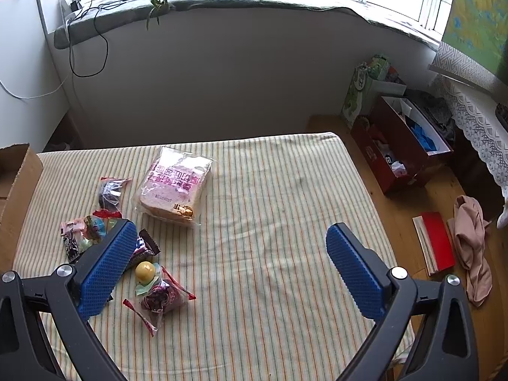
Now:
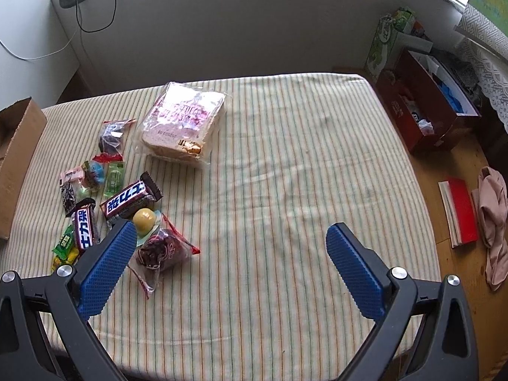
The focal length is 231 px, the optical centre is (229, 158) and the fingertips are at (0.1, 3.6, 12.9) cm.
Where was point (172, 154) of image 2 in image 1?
[167, 215]
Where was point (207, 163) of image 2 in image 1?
[198, 224]
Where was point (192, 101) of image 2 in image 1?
[183, 166]
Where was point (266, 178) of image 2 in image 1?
[248, 235]
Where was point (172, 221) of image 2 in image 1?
[169, 272]
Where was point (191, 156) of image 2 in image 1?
[184, 218]
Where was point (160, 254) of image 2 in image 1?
[162, 301]
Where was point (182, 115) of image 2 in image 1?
[175, 180]
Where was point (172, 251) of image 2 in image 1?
[172, 298]
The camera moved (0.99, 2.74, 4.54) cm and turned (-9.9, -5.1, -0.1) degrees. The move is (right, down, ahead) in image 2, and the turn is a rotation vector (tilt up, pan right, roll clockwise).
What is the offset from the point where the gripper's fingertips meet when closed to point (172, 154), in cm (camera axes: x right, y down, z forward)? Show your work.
Match in image 1: (167, 215)
Lens distortion: too large to triangulate
Estimated depth ~ 24.7 cm
Right of the camera ~ -6.3 cm
Down from the camera ~ -0.5 cm
Offset = (right, down, depth) - fingertips = (-6.3, -0.5, 24.7) - (0.1, 3.6, 12.9) = (-6.4, -4.1, 11.8) cm
Between the fingers? no
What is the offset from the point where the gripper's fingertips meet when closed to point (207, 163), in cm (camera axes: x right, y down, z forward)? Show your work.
Match in image 1: (198, 224)
Lens distortion: too large to triangulate
Estimated depth ~ 25.1 cm
Right of the camera = (x - centre x) * depth / focal length = (207 - 229) * 25.1 / 231 = -2.4 cm
Down from the camera = (y - centre y) * depth / focal length = (163 - 158) * 25.1 / 231 = 0.5 cm
Offset = (right, down, depth) - fingertips = (-2.4, 0.5, 25.1) - (0.1, 3.6, 12.9) = (-2.5, -3.1, 12.2) cm
Between the fingers? no
